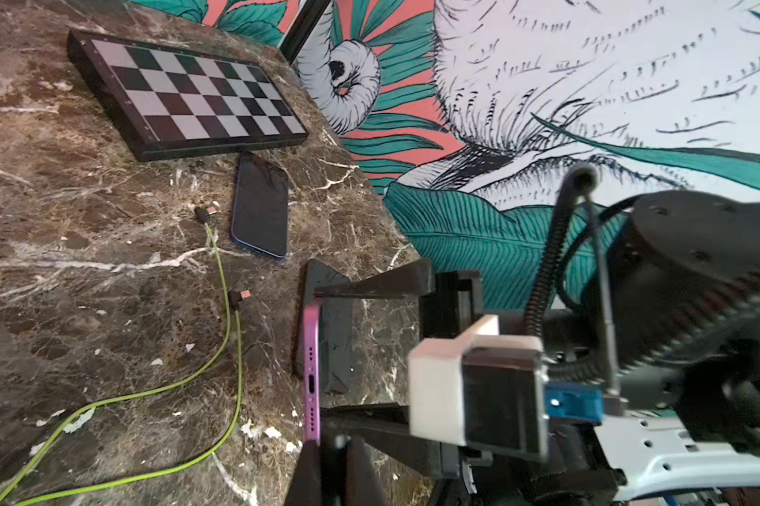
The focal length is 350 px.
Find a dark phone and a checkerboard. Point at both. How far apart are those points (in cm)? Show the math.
Dark phone: at (260, 180), depth ≈ 45.8 cm
Checkerboard: at (188, 103), depth ≈ 40.9 cm
Difference in the image plane ≈ 10.6 cm
Depth difference = 45.8 - 40.9 = 4.9 cm
Distance = √(difference in the image plane² + depth difference²) = √(10.6² + 4.9²) = 11.7 cm
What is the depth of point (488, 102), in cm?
59.9
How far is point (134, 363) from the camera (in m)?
0.26
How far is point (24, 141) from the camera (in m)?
0.29
